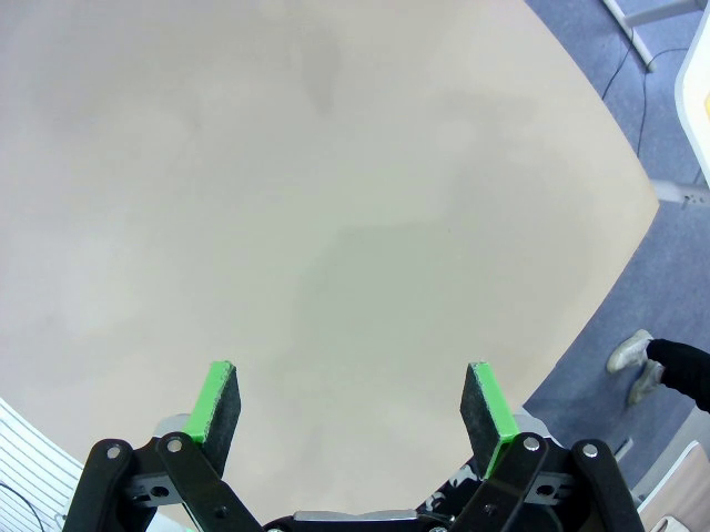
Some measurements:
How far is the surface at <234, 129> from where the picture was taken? 26.2 centimetres
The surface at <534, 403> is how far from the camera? 144.7 centimetres
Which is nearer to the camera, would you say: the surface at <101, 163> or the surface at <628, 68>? the surface at <101, 163>
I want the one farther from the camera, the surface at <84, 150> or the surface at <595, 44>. the surface at <595, 44>
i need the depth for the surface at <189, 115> 25.3 centimetres
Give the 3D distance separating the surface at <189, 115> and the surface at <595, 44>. 163.3 centimetres
